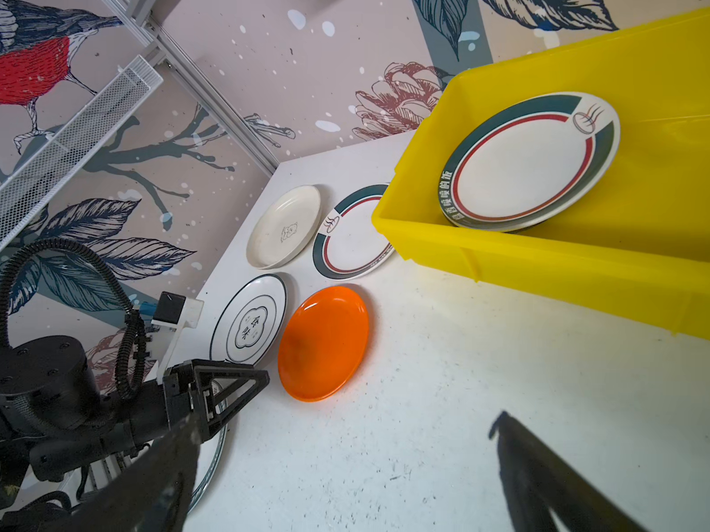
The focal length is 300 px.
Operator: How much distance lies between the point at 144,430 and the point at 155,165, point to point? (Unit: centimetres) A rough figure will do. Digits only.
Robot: 61
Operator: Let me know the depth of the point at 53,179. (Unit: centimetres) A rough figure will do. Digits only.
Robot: 53
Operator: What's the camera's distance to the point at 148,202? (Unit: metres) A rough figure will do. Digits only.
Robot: 0.68
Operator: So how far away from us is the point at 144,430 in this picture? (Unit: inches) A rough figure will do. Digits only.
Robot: 11
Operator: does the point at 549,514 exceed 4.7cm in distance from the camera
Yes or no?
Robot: yes
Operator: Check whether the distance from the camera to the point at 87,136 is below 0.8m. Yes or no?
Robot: yes
